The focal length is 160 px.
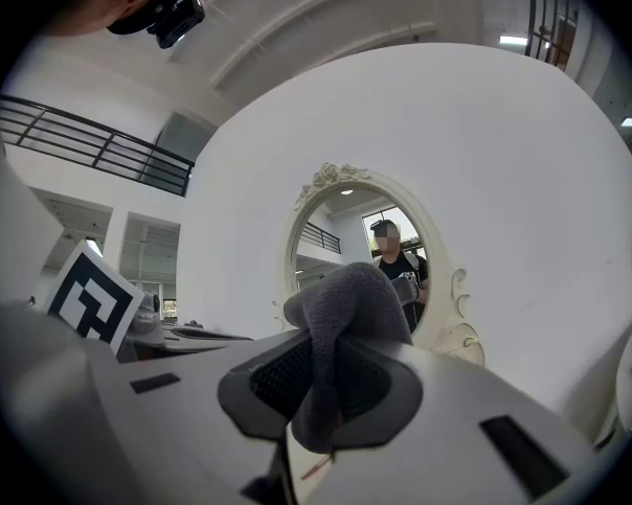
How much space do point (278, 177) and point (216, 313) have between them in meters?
0.885

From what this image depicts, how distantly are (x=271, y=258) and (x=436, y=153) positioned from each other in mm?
689

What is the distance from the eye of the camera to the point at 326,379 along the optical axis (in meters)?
0.092

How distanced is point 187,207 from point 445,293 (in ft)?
8.341

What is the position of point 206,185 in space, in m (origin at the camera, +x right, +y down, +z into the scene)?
(-1.126, -0.686, 1.387)

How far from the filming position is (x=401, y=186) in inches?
15.54

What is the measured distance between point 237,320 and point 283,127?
1121 millimetres

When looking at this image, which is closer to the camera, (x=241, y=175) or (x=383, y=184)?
(x=383, y=184)

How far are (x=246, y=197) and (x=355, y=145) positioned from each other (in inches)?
25.46

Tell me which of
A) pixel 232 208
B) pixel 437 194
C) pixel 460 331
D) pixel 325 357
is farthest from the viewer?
pixel 232 208

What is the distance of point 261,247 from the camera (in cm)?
69.5

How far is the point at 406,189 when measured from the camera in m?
0.386

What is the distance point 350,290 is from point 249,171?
1.048 m

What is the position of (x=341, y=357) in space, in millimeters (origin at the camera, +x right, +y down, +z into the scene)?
(16, 66, 88)

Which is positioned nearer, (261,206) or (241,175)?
(261,206)

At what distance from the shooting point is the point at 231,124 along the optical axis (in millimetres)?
1462

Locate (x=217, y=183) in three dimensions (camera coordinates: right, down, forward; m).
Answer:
(-0.867, -0.603, 1.205)

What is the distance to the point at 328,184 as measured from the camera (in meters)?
0.533

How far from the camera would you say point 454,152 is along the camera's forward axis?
31.9 centimetres

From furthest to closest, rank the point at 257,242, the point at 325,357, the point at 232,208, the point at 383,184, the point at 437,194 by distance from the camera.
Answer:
the point at 232,208, the point at 257,242, the point at 383,184, the point at 437,194, the point at 325,357

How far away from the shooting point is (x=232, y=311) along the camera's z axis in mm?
760

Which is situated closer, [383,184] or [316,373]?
[316,373]

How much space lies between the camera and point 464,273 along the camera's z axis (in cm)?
28.3
